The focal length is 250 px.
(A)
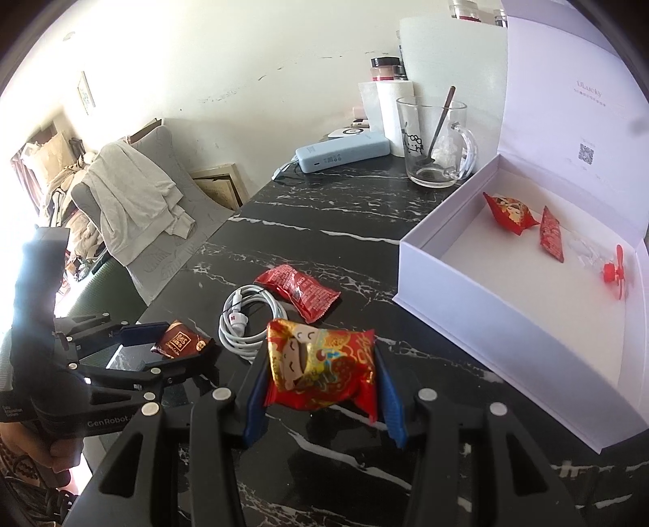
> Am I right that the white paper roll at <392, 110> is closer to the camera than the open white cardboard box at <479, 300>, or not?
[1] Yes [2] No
2
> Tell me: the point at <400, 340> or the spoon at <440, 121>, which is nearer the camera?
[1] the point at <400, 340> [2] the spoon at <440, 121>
1
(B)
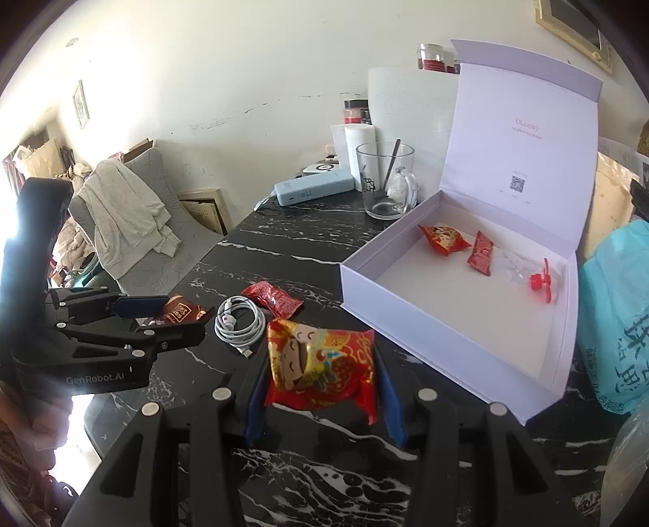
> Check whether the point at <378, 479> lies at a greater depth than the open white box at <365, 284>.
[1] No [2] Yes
1
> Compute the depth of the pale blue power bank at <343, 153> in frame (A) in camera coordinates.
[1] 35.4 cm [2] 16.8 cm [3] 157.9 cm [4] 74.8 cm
1
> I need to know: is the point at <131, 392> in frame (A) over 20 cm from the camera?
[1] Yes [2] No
2
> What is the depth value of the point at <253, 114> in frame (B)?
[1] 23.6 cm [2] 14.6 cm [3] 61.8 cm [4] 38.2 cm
3
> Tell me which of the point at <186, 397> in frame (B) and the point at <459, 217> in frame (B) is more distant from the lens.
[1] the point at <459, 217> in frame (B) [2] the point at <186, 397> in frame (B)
1
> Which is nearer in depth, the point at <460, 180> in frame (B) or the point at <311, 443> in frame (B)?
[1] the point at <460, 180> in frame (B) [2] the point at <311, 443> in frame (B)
2
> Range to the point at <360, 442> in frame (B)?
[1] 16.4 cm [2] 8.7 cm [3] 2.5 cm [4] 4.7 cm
1
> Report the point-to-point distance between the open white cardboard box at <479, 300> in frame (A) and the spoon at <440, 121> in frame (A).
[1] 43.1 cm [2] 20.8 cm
2
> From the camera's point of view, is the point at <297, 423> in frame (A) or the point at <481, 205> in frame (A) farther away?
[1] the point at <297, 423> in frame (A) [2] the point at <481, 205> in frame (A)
2
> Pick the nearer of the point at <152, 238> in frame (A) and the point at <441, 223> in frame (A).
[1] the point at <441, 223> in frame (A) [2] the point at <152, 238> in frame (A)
1
